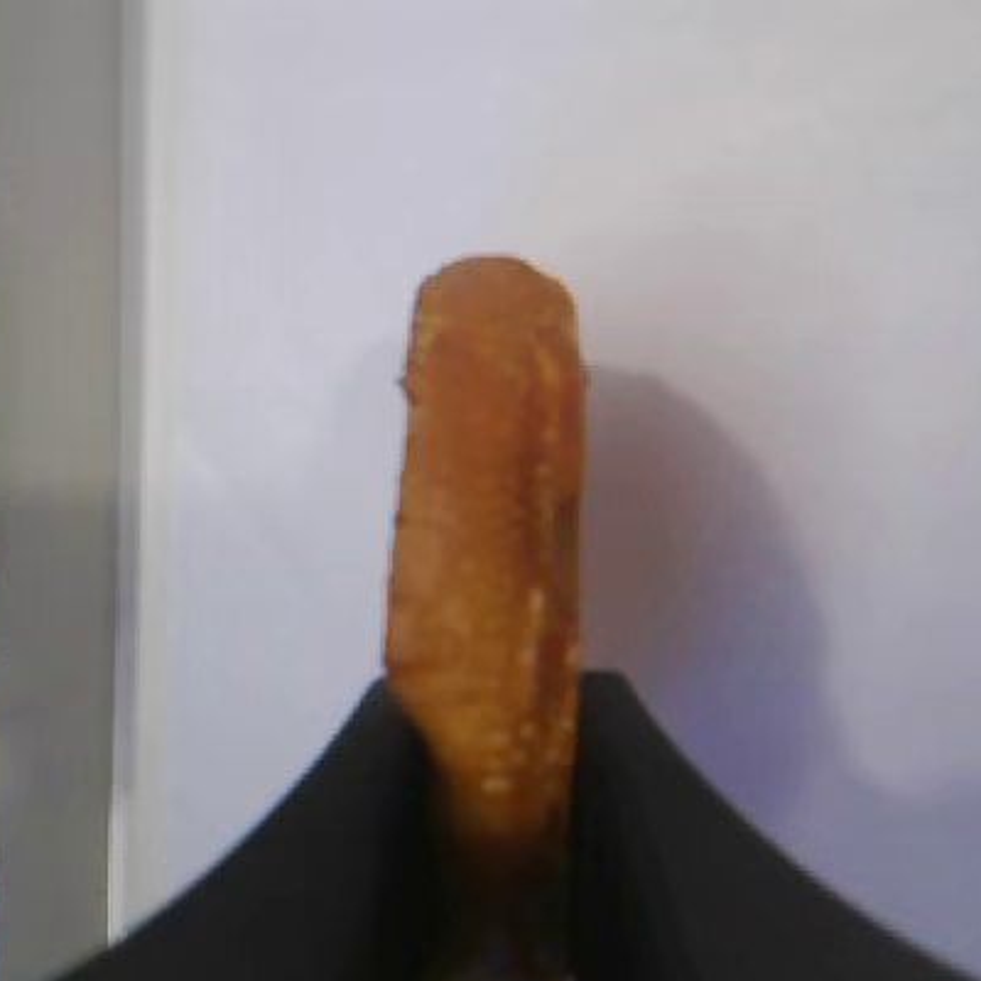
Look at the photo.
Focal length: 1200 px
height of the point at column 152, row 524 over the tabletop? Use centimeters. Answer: 0
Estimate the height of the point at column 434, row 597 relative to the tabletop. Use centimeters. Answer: 8
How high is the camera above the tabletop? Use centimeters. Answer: 17
